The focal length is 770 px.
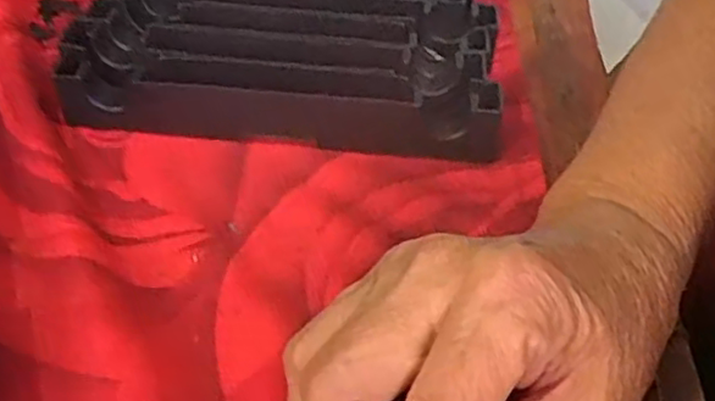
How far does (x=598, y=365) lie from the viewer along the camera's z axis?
0.215m

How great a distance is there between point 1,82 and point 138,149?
0.256 feet

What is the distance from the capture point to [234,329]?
277 mm

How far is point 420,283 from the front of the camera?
215 mm

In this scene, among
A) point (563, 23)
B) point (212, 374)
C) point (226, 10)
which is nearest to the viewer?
point (212, 374)

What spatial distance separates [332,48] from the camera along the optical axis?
0.365 metres

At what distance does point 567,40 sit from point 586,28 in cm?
2.1

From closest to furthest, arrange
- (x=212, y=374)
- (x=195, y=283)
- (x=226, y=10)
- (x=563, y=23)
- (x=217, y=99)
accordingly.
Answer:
(x=212, y=374) < (x=195, y=283) < (x=217, y=99) < (x=226, y=10) < (x=563, y=23)

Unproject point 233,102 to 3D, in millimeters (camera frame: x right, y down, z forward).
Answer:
(-54, -43, 341)

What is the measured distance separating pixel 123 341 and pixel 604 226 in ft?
0.541

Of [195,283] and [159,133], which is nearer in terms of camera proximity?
[195,283]

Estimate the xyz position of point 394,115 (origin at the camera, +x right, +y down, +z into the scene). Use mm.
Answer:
(16, -37, 338)

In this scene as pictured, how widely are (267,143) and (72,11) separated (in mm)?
164

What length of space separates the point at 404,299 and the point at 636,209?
9.2 centimetres

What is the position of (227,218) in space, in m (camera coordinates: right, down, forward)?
(-0.053, 0.007, 0.316)

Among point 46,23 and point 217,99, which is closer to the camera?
point 217,99

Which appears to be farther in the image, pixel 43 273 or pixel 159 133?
pixel 159 133

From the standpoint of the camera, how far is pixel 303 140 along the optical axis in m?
0.353

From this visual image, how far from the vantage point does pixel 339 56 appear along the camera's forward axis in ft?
1.186

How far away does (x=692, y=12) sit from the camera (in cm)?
30.1

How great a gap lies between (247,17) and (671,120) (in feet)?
0.684

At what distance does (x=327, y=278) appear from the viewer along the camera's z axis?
29.9cm

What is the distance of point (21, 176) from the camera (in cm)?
32.1
